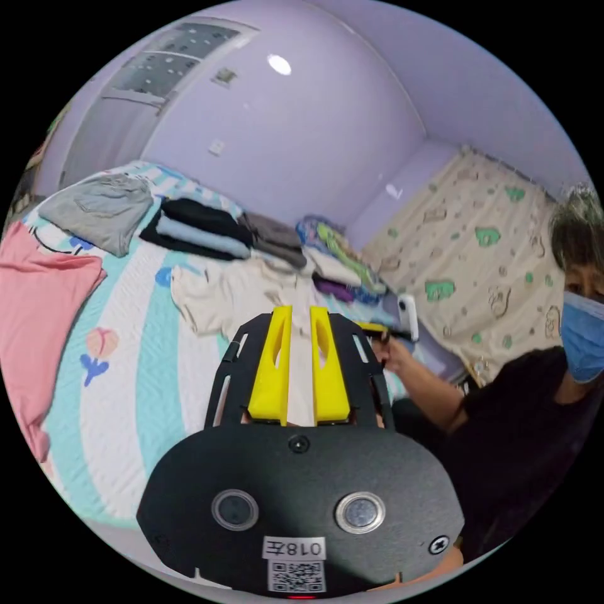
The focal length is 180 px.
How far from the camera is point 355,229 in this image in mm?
1865

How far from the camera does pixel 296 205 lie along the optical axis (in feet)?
5.037

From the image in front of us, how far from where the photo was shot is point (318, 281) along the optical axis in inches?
37.29

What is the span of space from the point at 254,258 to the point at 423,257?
136.0 cm

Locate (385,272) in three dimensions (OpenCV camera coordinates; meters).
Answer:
(0.754, -0.327, 1.517)

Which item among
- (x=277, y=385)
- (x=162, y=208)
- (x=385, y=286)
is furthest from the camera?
(x=385, y=286)

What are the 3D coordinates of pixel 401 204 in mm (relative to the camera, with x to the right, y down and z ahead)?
(1025, -1074, 1503)

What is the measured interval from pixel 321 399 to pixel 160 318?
1.134 feet

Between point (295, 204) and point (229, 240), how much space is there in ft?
4.043

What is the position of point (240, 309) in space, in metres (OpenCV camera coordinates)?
(-0.167, 0.006, 0.451)

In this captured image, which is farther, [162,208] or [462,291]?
[462,291]

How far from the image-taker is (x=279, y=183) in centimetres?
131.2

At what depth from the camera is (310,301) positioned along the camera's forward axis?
0.763 m

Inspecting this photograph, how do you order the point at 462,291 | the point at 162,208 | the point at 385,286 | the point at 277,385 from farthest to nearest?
the point at 385,286, the point at 462,291, the point at 162,208, the point at 277,385

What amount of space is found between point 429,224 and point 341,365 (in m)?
1.766

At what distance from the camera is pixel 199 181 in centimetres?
102.6

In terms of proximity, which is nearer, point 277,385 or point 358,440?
point 358,440

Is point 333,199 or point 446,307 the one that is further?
point 333,199

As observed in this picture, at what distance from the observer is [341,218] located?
5.989ft

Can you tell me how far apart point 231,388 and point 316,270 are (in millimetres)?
929

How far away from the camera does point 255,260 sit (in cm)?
65.1

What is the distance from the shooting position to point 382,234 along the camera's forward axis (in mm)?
1569

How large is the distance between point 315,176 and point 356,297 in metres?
1.171
